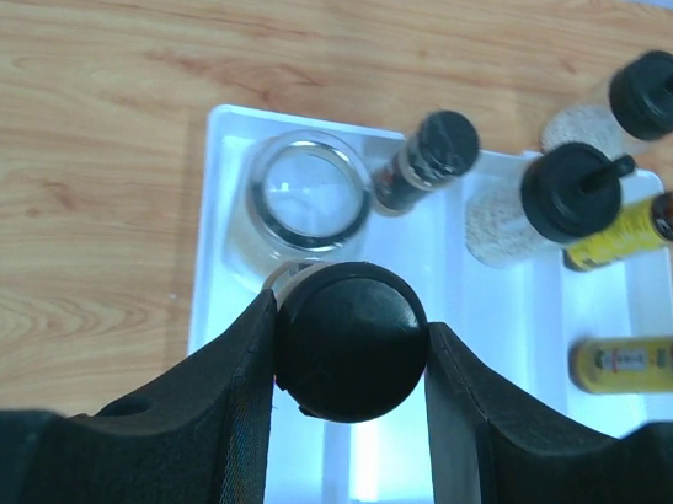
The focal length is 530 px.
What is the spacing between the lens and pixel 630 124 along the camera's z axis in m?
0.372

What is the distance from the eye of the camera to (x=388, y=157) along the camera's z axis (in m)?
0.406

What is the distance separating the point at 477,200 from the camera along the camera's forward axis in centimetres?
40.1

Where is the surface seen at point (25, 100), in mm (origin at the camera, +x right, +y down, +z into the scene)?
(-208, -102, 368)

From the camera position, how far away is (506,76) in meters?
0.468

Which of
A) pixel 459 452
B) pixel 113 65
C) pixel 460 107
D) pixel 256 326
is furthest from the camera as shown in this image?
pixel 460 107

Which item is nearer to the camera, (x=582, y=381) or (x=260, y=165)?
(x=260, y=165)

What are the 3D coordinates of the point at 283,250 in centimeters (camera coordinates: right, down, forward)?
(-2.7, -0.1, 28.3)

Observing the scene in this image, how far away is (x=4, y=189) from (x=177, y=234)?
0.110 meters

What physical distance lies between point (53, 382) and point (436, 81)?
363 mm

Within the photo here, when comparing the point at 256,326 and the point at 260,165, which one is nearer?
the point at 256,326

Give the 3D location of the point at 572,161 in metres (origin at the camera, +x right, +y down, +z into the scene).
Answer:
(0.148, -0.057, 0.325)

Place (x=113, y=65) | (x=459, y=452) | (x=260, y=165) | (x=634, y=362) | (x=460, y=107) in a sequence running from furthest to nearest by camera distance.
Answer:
(x=460, y=107), (x=113, y=65), (x=634, y=362), (x=260, y=165), (x=459, y=452)

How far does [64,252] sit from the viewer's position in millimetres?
353

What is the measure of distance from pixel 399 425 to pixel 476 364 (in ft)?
0.951

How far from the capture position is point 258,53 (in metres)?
0.416

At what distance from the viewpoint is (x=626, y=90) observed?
0.364m

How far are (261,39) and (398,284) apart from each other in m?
0.340

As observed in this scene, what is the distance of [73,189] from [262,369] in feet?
1.027

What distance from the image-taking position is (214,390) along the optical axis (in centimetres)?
8.5

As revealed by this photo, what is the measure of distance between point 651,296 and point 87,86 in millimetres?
466

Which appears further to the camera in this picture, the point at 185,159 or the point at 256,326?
the point at 185,159

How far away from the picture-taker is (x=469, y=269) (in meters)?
0.416
